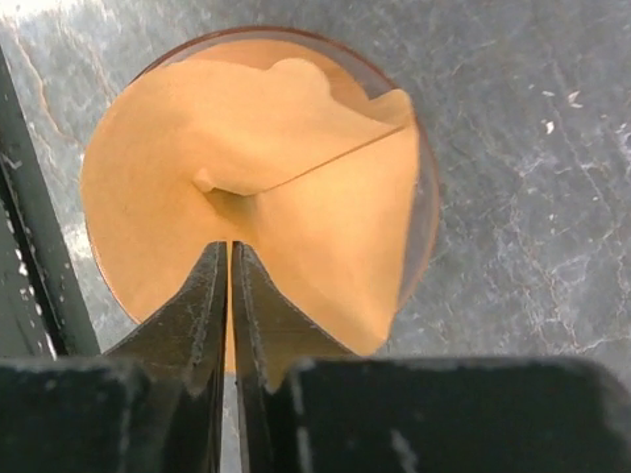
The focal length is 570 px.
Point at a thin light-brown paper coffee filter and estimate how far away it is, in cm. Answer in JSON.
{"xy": [248, 150], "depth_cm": 20.3}
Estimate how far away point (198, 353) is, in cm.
8.1
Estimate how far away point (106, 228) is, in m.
0.181
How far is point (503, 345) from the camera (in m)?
0.422
